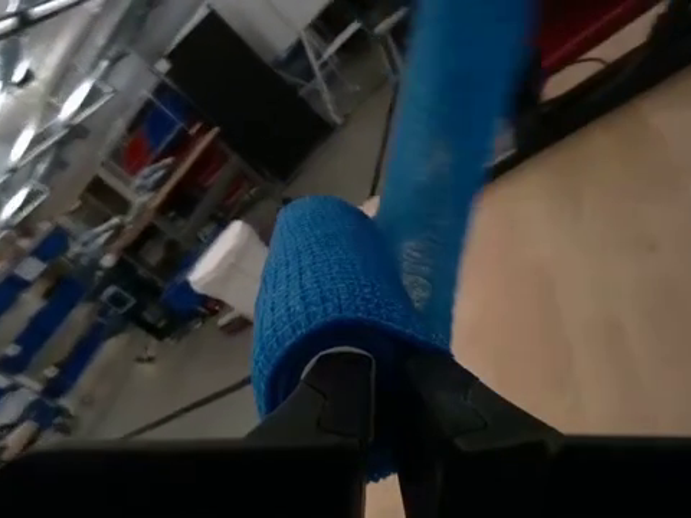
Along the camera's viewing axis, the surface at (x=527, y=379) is 0.4 meters out.
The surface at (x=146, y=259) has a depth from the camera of 3.7 meters.
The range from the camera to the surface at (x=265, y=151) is 4.5 meters.
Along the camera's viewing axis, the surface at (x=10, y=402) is 4.2 meters out.
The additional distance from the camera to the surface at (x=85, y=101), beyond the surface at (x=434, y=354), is 4.8 meters.
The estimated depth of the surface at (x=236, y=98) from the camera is 4.4 meters.
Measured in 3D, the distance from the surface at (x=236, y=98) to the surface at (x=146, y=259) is 1.8 meters.
